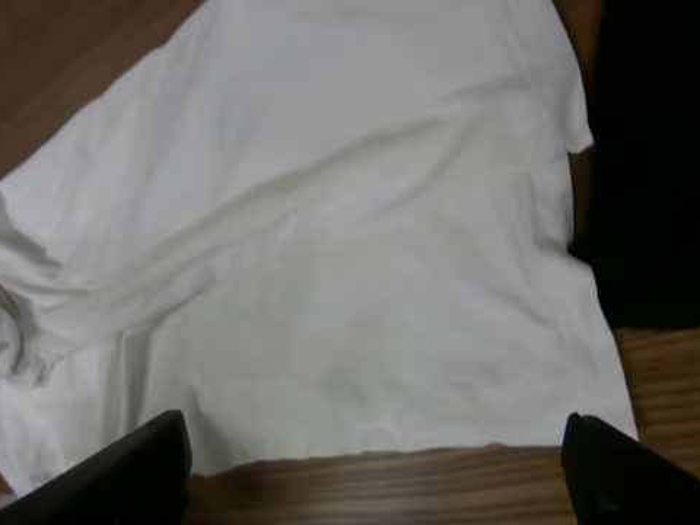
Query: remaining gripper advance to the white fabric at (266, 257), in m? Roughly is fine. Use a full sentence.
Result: The axial distance from the jaws to the white fabric at (266, 257) is 0.22 m.
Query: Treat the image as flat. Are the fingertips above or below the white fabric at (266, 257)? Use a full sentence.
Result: The fingertips appear below the white fabric at (266, 257) in the image.
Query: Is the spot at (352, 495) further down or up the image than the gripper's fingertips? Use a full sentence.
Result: In the image, the spot at (352, 495) appears further down.
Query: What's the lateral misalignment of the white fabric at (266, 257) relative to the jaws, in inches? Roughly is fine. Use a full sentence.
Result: The left-right offset of the white fabric at (266, 257) with respect to the end effector is 3 in to the left.
